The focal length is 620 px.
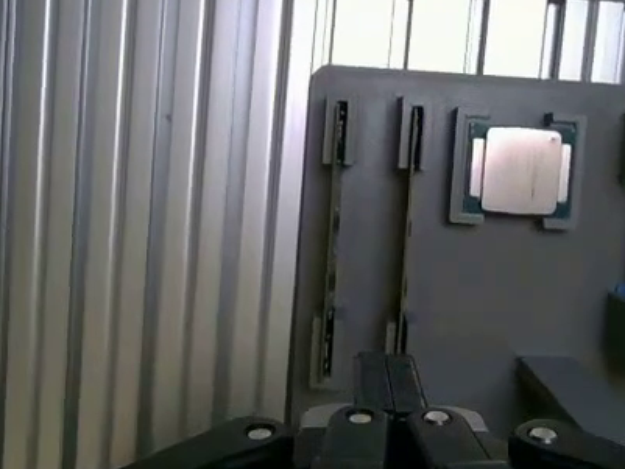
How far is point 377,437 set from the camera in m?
0.104

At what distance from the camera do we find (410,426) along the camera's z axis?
0.111 meters

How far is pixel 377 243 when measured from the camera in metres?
0.318

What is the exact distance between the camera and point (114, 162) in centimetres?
32.6

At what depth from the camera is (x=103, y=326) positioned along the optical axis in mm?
336

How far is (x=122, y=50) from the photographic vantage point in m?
0.319

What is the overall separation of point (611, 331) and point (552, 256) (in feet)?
0.159

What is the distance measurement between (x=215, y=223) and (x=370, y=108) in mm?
101

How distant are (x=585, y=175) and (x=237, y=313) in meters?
0.196

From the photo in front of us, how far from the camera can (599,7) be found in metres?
0.308

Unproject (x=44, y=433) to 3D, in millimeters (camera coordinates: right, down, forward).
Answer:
(-146, 108, 344)

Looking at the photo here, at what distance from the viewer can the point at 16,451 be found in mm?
345

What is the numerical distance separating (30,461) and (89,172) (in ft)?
0.532

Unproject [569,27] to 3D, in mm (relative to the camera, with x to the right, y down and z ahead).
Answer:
(135, -108, 309)

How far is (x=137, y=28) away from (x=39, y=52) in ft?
0.175

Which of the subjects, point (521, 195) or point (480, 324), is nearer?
point (521, 195)

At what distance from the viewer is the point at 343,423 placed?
0.109 m

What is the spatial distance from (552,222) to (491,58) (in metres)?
0.090

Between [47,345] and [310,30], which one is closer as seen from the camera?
[310,30]

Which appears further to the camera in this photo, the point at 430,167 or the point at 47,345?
the point at 47,345

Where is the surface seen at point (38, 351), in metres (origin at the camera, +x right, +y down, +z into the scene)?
(-0.147, 0.063, 0.338)
